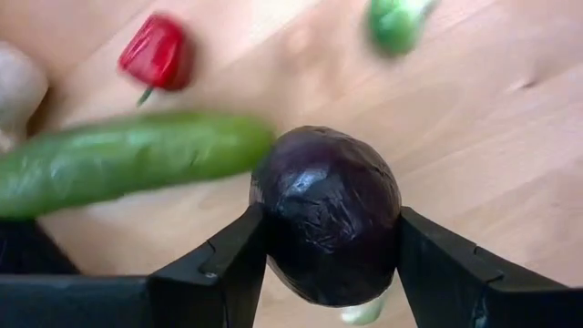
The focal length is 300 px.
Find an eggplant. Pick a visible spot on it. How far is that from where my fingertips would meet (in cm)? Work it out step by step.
Where the fingertips would meet: at (321, 218), depth ≈ 11.0 cm
Eggplant: at (326, 215), depth ≈ 8.6 cm
Forward = object depth - fingertip depth = 8.6 - 11.0 = -2.4 cm
Right of the fingertips ≈ -0.1 cm
Down from the fingertips ≈ -0.5 cm
Total distance = √(forward² + right² + down²) = √((-2.4)² + (-0.1)² + (-0.5)²) = 2.5 cm
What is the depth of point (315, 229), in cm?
8.7
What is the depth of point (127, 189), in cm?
15.9
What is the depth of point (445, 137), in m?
0.159
